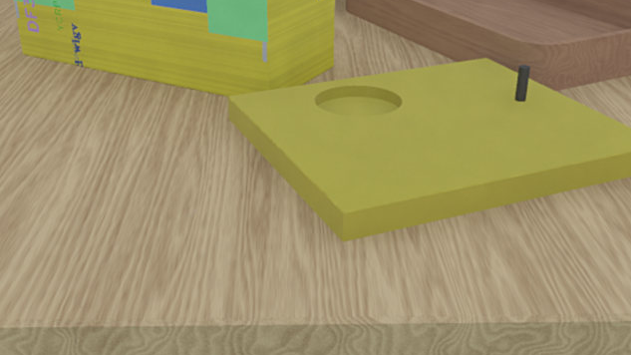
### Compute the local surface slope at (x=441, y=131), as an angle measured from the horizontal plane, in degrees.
0

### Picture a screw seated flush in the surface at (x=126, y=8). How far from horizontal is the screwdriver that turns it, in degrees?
0

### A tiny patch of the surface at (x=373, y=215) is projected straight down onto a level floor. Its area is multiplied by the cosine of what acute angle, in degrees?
90

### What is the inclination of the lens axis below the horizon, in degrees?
26

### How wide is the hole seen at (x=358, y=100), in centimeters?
5

